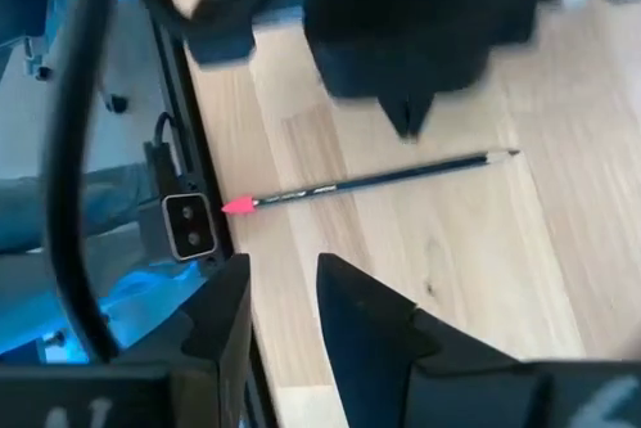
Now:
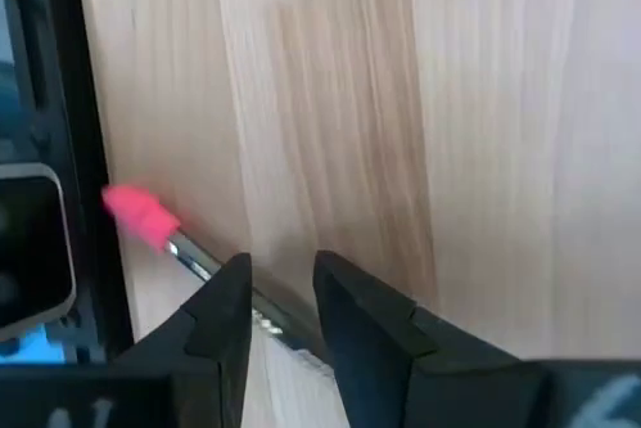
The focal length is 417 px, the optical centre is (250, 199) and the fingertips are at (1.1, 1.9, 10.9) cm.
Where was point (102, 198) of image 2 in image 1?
[220, 206]
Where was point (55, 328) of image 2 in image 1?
[204, 264]
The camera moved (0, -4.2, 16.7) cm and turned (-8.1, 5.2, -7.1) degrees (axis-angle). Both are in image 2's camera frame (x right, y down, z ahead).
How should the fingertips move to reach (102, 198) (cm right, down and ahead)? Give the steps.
In image 1: (220, 206)
Lens distortion: small
With the camera's turn undone = (220, 206) rotated by (8.1, -5.2, 7.1) degrees = (184, 140)
Disparity in x = 184 − 102 = 82 px
Pixels from centre = 184 − 250 = -66 px
Depth = (focal length × move right − pixels from centre × move ahead) ÷ disparity = (417 × 0 − (-66) × 16.7) ÷ 82 = (0 − (-1102.2)) ÷ 82 = 1102.2 ÷ 82 = 13.4 cm
Right of the camera = (x − centre x) × depth ÷ focal length = (102 − 250) × 13.4 ÷ 417 = -4.8 cm
Down from the camera = (y − centre y) × depth ÷ focal length = (198 − 199) × 13.4 ÷ 417 = 0.0 cm
From the fingertips = (right, down, depth) − fingertips = (-4.8, 0.0, 13.4) − (1.1, 1.9, 10.9) = (-5.9, -1.9, 2.5) cm
Would the fingertips close on that exact spot? no
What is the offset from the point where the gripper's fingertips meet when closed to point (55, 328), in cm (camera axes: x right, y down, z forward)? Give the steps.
In image 1: (204, 264)
Lens distortion: small
With the camera's turn undone = (204, 264) rotated by (8.1, -5.2, 7.1) degrees = (162, 197)
Disparity in y = 197 − 328 = -131 px
Pixels from centre = 197 − 199 = -2 px
Depth = (focal length × move down − pixels from centre × move ahead) ÷ disparity = (417 × (-4.2) − (-2) × 16.7) ÷ (-131) = (-1751.4 − (-33.4)) ÷ (-131) = -1718 ÷ (-131) = 13.1 cm
Right of the camera = (x − centre x) × depth ÷ focal length = (55 − 250) × 13.1 ÷ 417 = -6.1 cm
Down from the camera = (y − centre y) × depth ÷ focal length = (328 − 199) × 13.1 ÷ 417 = 4.1 cm
From the fingertips = (right, down, depth) − fingertips = (-6.1, 4.1, 13.1) − (1.1, 1.9, 10.9) = (-7.2, 2.2, 2.2) cm
Would the fingertips close on that exact spot? no
